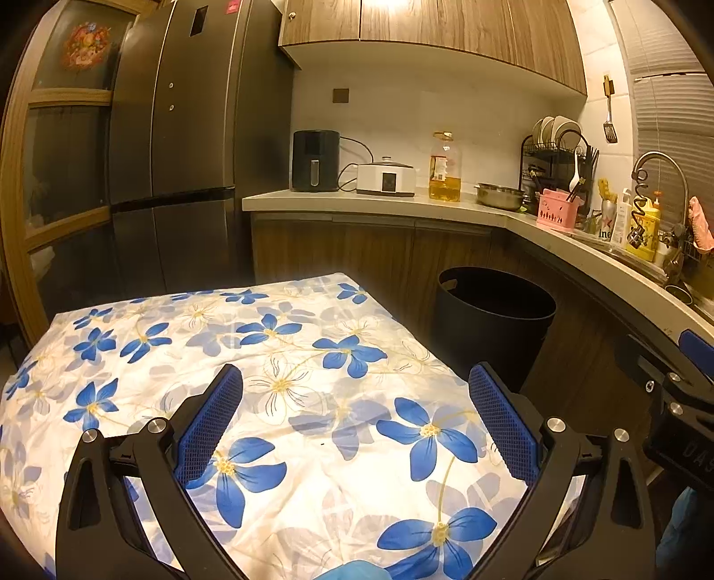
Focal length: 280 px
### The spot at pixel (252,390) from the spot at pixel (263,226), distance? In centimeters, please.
I'd say 81.2cm.

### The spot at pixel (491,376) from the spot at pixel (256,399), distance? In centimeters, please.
I'd say 25.8cm.

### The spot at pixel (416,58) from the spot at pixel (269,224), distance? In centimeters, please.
I'd say 107.2cm.

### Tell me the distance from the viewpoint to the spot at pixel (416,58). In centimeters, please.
Looks like 95.3cm.

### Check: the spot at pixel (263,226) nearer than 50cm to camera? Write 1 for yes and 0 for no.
0

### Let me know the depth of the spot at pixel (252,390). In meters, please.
Its depth is about 0.288m.

